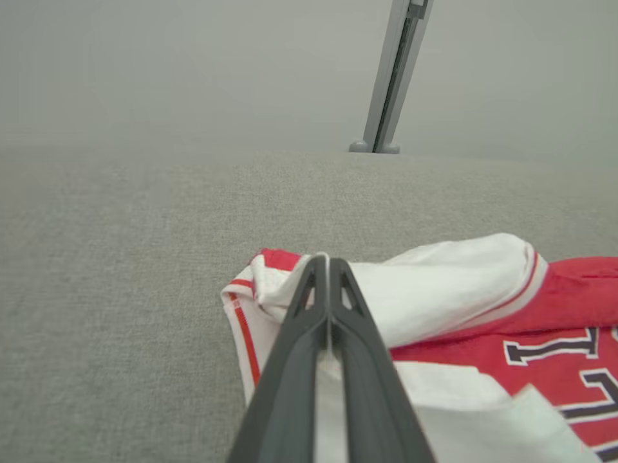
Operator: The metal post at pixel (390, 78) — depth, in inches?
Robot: 24.1 inches.
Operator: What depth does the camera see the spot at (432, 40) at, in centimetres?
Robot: 56.7 centimetres.
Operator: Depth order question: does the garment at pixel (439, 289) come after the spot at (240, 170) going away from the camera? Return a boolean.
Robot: False
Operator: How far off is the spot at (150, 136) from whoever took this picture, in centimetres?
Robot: 63.2 centimetres.
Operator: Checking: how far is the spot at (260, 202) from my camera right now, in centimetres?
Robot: 24.8 centimetres.
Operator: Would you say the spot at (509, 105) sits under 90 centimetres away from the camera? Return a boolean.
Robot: True
